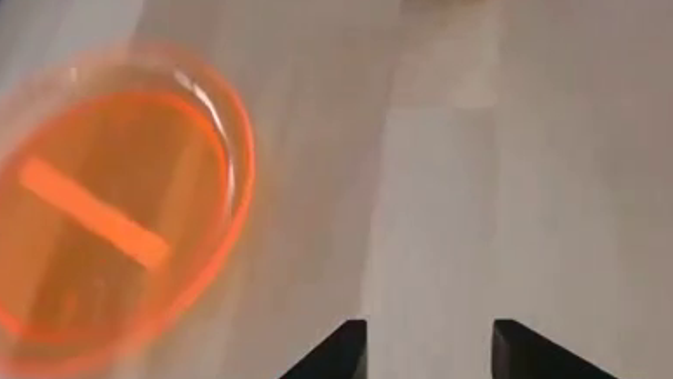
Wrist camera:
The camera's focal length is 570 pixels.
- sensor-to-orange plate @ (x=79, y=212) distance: 10.5 inches
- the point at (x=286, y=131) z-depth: 10.2 inches
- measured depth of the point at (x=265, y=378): 8.1 inches
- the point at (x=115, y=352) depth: 8.9 inches
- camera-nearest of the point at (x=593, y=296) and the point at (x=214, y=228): the point at (x=593, y=296)
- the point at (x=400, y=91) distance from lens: 10.1 inches
